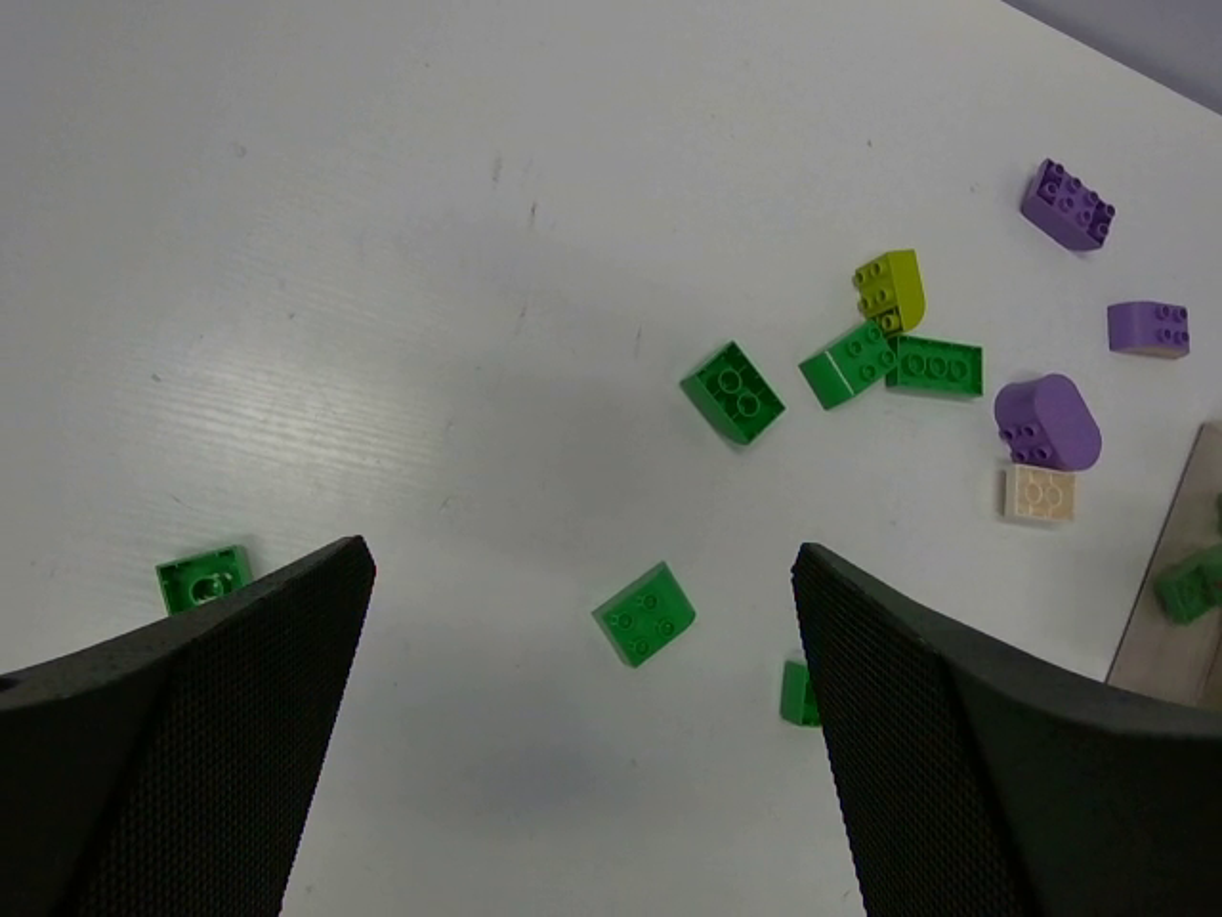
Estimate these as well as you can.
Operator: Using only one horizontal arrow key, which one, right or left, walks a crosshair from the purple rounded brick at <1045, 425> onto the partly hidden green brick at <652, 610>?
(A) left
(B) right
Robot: A
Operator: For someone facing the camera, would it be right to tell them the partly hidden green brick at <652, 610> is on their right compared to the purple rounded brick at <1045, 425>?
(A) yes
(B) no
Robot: A
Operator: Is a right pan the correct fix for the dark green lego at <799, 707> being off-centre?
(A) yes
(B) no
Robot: A
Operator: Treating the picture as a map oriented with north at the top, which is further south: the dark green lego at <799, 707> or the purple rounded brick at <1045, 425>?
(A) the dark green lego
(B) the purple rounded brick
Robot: A
